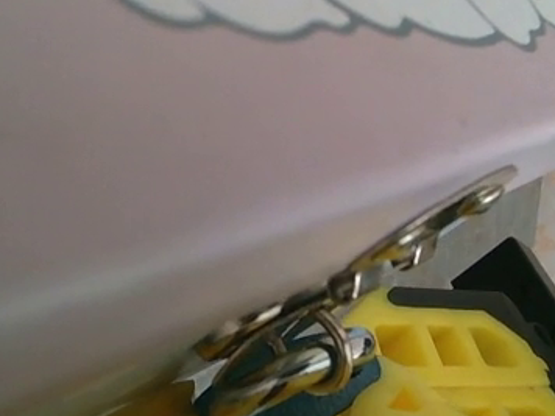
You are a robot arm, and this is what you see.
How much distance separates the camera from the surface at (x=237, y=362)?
0.070 m

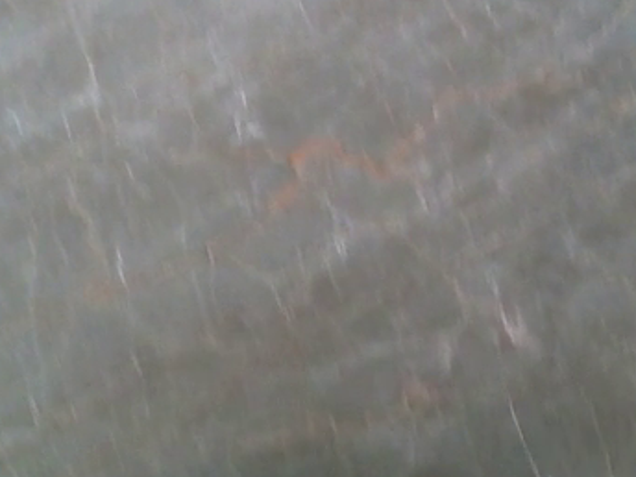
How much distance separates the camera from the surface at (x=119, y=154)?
0.228 m

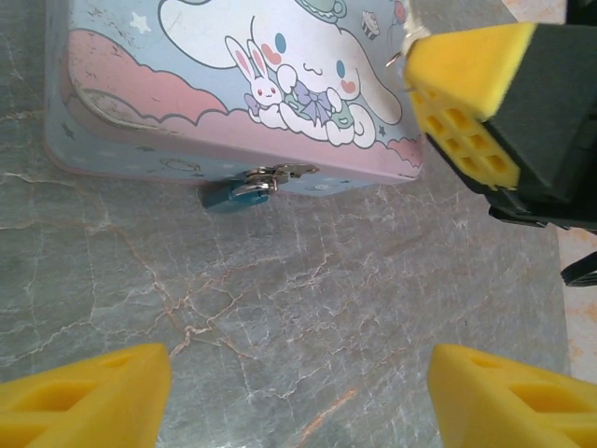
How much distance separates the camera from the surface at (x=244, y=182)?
0.174 m

